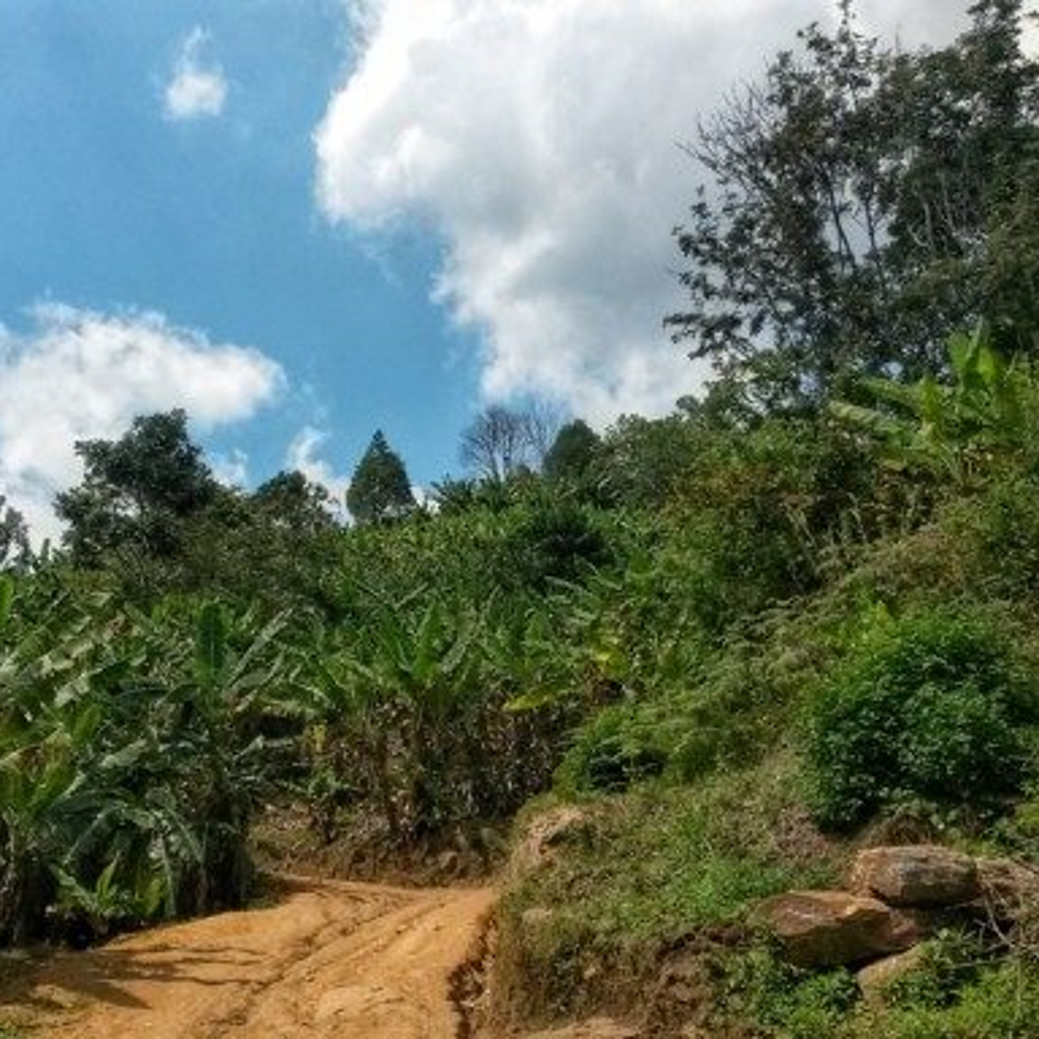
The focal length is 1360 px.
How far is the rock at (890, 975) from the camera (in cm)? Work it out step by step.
Opposite edges: (857, 983), (926, 955)
Physical span ≈ 34.6 cm
Span in pixels = √((926 − 857)² + (983 − 955)²) = 74 px
Distance = focal length × physical span ÷ span in pixels = 1360 × 34.6 ÷ 74 = 635.9 cm
